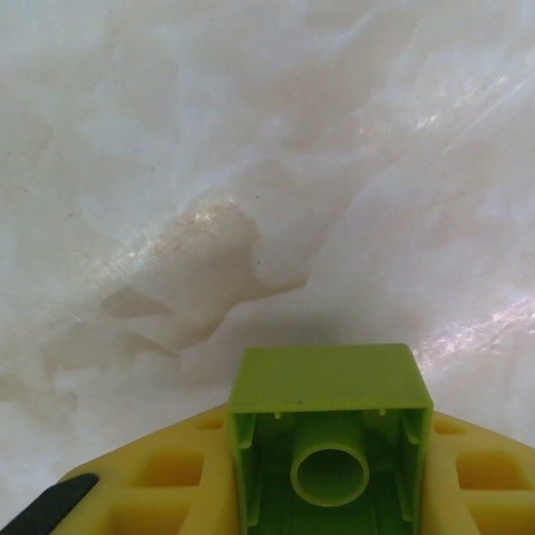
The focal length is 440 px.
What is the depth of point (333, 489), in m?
0.077
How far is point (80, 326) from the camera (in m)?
0.099
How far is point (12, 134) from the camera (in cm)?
8.7
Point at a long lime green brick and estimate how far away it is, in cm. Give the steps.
Pixel: (329, 422)
Edges: (231, 439), (427, 439)
Span in the image = 427 − 231 = 196 px
Physical span ≈ 3.1 cm
Distance from the camera = focal length × physical span / span in the image = 440 × 3.1 / 196 = 7.0 cm
